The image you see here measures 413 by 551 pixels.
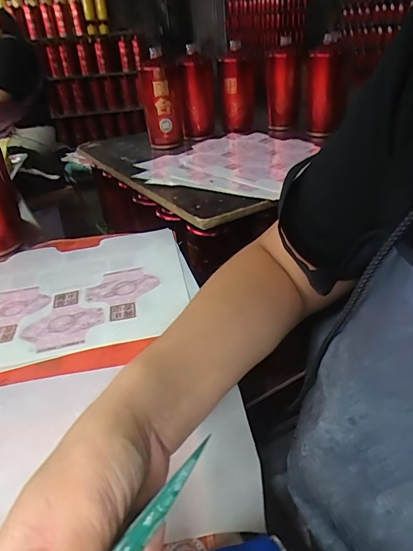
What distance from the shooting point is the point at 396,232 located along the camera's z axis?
20.9cm

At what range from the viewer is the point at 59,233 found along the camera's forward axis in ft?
5.95

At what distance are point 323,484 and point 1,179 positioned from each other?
0.71 meters

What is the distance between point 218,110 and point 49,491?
3.016 ft

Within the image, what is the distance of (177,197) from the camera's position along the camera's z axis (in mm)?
635

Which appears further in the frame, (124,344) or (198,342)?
(124,344)

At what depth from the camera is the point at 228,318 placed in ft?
1.03

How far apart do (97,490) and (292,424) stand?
28.6 cm

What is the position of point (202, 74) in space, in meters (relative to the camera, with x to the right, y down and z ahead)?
(-0.009, -0.426, 0.860)

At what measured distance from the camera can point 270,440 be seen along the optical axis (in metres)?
0.42

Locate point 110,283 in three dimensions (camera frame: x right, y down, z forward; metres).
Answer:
(-0.123, 0.010, 0.516)

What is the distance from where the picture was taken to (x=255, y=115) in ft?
3.05

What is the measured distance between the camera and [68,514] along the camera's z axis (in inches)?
6.72

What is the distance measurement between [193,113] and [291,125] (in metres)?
0.23

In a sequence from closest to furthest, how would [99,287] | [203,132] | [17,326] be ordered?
[17,326] → [99,287] → [203,132]

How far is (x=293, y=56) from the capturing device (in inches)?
33.31

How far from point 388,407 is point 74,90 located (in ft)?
7.21

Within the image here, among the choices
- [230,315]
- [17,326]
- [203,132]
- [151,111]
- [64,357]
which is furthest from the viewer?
[203,132]

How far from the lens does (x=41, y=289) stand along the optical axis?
0.52 metres

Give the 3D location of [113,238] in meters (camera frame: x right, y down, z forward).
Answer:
(-0.143, -0.057, 0.621)

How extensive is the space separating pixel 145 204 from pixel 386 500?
65.3 cm

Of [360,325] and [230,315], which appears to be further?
[230,315]

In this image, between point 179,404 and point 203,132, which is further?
point 203,132
